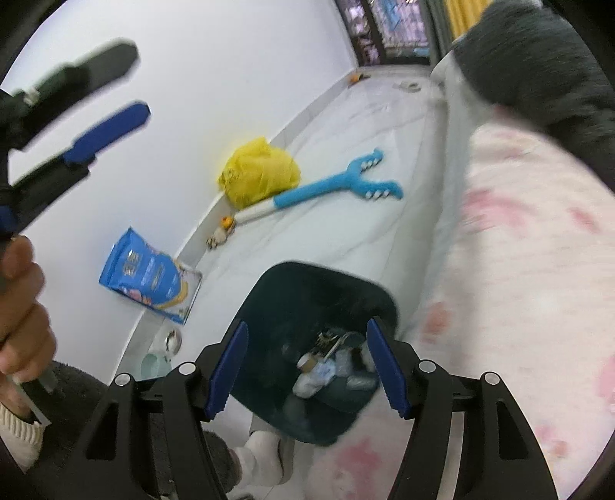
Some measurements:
Please identify which of the spot at (299, 342) and the spot at (180, 359) is nearest the camera.
spot at (299, 342)
distance from camera to the spot at (474, 250)? Measure in m. Digits only.
0.126
For the log: distance between the spot at (147, 199) and the spot at (211, 92)? Measure in m. Digits only.
0.505
As seen in the photo, which lies farther from the camera: the spot at (147, 199) or the spot at (291, 79)?
spot at (291, 79)
Quick one: depth of the spot at (245, 289)? Measure in m. Digits only.
0.740
depth of the spot at (211, 92)
Measure in m. Digits only.
0.731
